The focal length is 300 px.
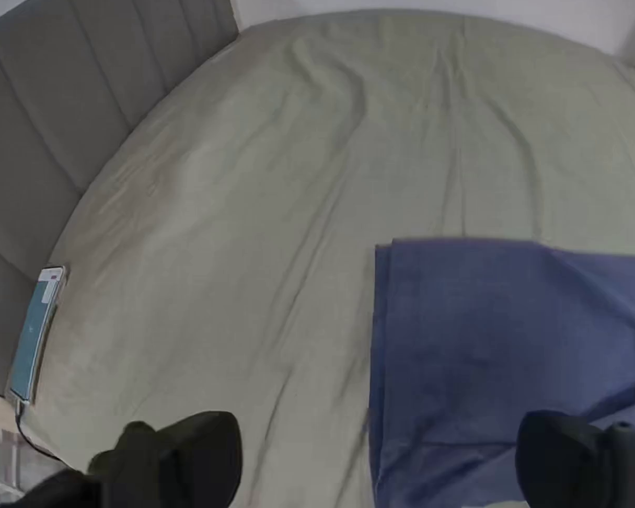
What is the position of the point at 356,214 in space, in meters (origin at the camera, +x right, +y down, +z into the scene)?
(0.031, -0.033, 0.244)

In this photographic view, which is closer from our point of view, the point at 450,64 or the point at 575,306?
the point at 575,306

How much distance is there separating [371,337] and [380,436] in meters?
0.063

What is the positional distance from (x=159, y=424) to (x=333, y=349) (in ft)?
0.468

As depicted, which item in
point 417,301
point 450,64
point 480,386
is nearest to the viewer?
point 480,386

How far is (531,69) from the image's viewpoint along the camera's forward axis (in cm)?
38.8

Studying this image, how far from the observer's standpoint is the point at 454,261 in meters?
0.201

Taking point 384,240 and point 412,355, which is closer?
point 412,355

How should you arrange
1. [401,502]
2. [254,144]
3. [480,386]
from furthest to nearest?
1. [254,144]
2. [480,386]
3. [401,502]

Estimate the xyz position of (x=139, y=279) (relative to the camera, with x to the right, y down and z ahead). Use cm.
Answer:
(-17.0, 2.0, 25.5)

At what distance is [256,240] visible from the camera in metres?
0.250

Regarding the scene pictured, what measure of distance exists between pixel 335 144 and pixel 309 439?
0.888 ft

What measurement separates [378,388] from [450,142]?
0.830ft

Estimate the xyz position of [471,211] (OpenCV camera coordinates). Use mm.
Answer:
(128, -38, 225)

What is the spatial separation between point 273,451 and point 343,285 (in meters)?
0.122

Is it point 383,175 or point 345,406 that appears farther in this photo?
point 383,175

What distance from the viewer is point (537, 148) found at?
0.855 feet

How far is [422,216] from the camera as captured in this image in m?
0.231

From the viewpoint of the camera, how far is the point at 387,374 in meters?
0.168

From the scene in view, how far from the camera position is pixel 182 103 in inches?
18.84

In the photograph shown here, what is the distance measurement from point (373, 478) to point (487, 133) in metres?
0.347

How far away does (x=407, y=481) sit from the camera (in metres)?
0.130

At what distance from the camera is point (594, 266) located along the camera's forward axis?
0.563ft
